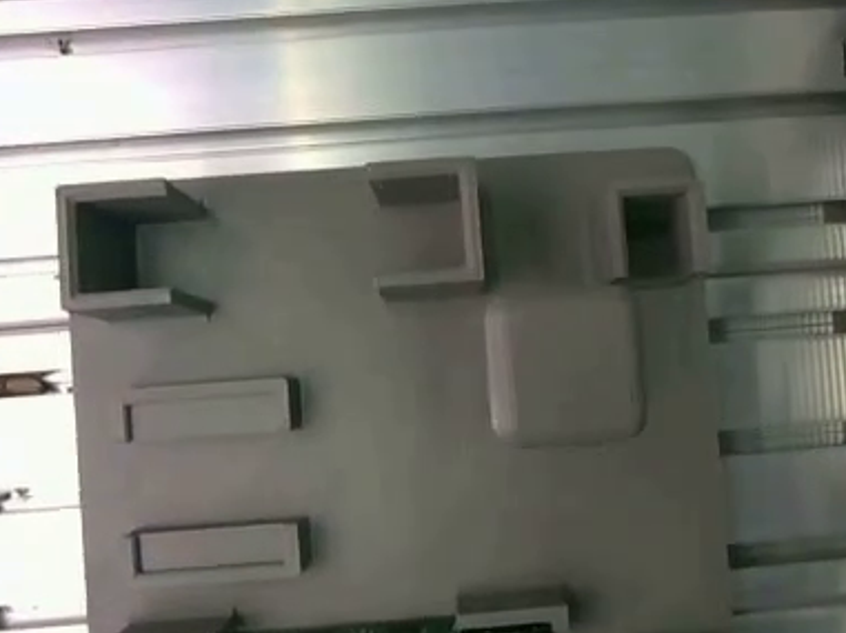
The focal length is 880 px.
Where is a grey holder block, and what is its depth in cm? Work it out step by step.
Pixel: (103, 218)
Edge pixels: (129, 183), (137, 316)
Apparent span = √((137 − 129)² + (316 − 183)²) = 133 px
Actual span ≈ 4.0 cm
Depth = focal length × actual span ÷ apparent span = 880 × 4.0 ÷ 133 = 26.5 cm
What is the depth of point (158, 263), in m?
0.299
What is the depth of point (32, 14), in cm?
30.9
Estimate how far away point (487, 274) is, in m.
0.276
